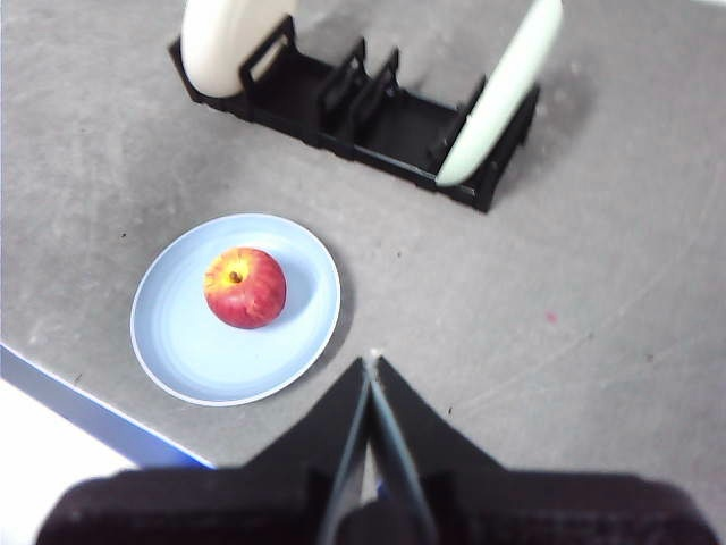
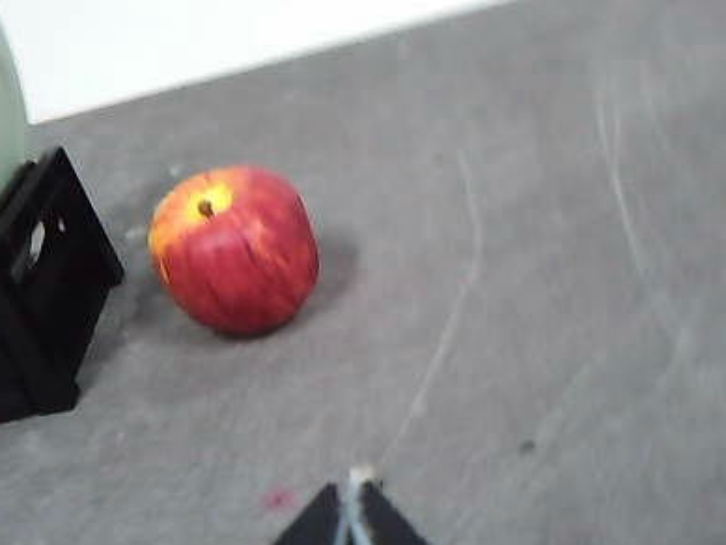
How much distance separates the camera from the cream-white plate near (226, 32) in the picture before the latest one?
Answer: approximately 19.8 inches
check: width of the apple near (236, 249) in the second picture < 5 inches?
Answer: yes
